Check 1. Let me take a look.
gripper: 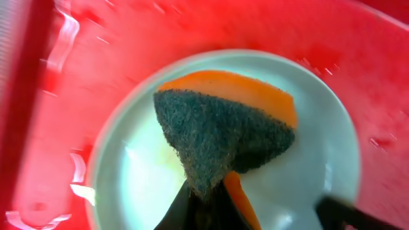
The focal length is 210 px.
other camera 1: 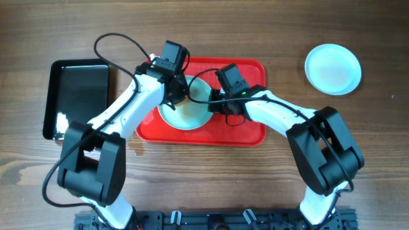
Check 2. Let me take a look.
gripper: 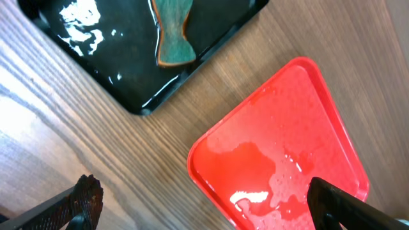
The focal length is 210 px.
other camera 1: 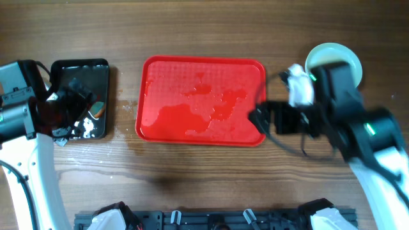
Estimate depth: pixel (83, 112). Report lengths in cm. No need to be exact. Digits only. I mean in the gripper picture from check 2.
28
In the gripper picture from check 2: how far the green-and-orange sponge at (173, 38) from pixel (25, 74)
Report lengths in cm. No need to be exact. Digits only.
19
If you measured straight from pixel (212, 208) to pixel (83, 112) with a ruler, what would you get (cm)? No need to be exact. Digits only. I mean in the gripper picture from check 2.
26
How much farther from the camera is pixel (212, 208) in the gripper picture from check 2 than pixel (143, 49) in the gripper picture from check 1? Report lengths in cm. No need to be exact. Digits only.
23
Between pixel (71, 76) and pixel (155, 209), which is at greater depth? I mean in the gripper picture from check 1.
pixel (155, 209)
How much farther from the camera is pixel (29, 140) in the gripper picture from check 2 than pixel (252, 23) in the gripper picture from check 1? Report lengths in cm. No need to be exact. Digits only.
12
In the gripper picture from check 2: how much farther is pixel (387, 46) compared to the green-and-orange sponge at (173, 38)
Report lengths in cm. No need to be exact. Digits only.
18
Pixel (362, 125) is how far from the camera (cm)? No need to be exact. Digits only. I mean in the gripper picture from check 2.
46
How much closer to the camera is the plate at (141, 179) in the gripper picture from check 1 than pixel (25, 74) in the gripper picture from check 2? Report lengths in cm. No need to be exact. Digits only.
10
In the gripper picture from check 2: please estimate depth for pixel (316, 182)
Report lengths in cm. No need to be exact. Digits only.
9
